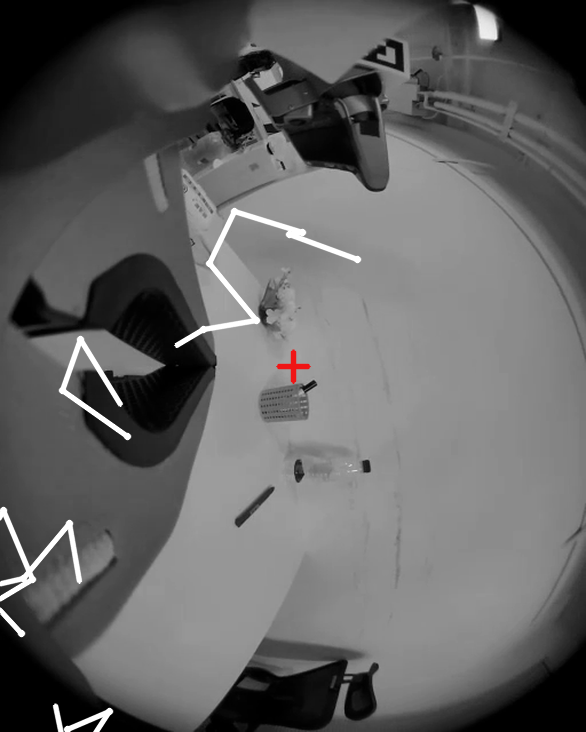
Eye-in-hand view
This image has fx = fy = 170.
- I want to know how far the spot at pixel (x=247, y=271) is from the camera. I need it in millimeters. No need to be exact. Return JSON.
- {"answer_mm": 444}
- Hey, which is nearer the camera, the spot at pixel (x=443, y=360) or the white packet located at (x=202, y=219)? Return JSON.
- {"answer": "white packet located at (x=202, y=219)"}
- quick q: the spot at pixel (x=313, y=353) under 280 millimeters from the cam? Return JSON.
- {"answer": false}
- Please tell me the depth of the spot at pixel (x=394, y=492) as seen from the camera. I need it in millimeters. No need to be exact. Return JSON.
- {"answer_mm": 377}
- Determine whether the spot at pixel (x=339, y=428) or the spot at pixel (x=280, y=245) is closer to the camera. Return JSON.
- {"answer": "spot at pixel (x=339, y=428)"}
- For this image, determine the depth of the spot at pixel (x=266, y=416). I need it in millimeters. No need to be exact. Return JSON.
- {"answer_mm": 378}
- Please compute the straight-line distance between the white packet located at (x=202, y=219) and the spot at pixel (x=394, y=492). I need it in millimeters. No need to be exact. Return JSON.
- {"answer_mm": 731}
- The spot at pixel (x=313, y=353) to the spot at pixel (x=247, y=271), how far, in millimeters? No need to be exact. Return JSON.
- {"answer_mm": 313}
